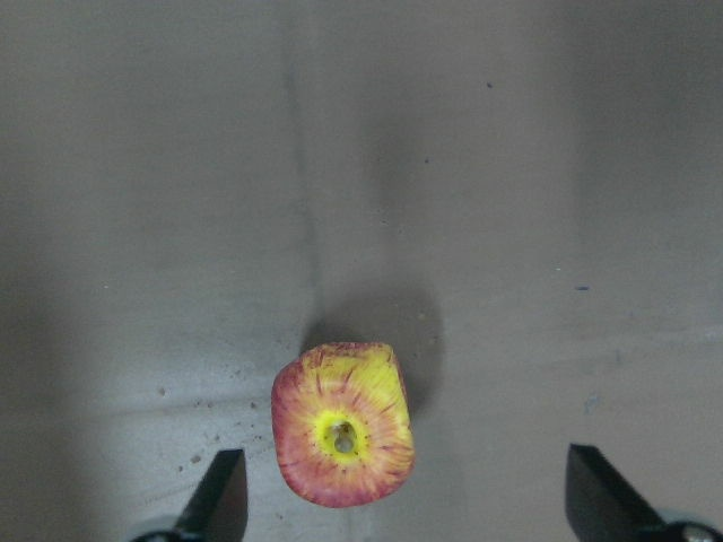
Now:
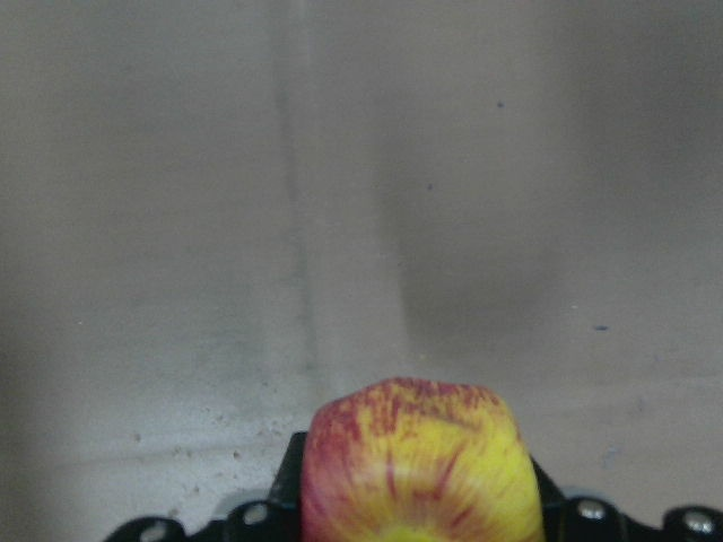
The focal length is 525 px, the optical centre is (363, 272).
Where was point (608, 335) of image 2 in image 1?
[588, 294]
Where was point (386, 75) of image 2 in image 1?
[387, 56]
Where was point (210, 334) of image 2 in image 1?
[227, 296]
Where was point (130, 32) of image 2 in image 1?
[149, 17]
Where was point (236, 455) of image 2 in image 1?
[253, 406]
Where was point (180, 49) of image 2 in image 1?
[196, 32]
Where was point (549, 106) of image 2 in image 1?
[536, 85]
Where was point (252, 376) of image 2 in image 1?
[266, 334]
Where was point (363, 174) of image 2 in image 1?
[366, 148]
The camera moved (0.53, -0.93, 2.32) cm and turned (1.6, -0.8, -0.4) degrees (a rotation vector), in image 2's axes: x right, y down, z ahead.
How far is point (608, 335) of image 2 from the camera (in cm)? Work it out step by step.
Same point in image 1: (588, 294)
Lens distortion: small
With the camera's turn undone = (588, 294) rotated by (-1.6, 0.8, 0.4) degrees = (597, 310)
Disparity in y = 310 - 335 = -25 px
Pixels from centre = 310 - 272 = 38 px
Depth = (focal length × move down - pixels from centre × move ahead) / disparity = (525 × (-0.93) - 38 × 2.32) / (-25) = (-488.25 - 88.16) / (-25) = -576.41 / (-25) = 23.1 cm
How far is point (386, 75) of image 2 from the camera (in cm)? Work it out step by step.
Same point in image 1: (387, 56)
Lens distortion: small
With the camera's turn undone = (387, 56) rotated by (-1.6, 0.8, 0.4) degrees = (395, 73)
Disparity in x = 395 - 386 = 9 px, too small to triangulate
Estimated depth ≈ 23.2 cm
